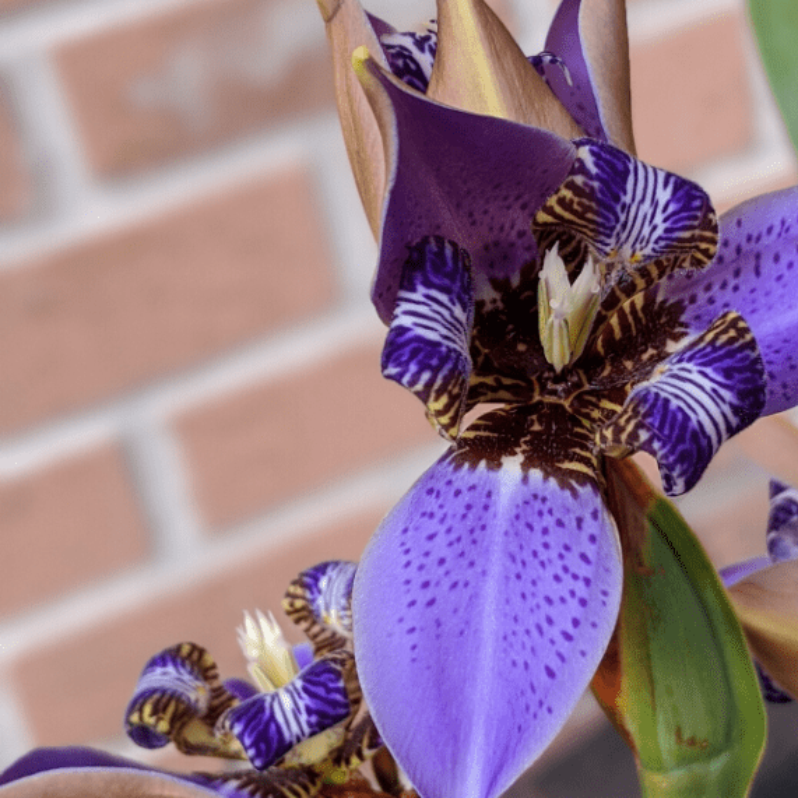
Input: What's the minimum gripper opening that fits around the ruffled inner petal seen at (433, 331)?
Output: 0.9 centimetres.
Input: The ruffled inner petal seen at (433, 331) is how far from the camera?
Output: 16.5 centimetres.
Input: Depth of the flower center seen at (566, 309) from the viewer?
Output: 17.7 centimetres.
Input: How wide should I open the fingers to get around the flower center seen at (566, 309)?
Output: 0.7 centimetres.
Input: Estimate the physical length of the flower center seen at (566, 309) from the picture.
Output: 1.4 centimetres.
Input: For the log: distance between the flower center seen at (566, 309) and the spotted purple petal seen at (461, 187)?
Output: 2.1 centimetres.
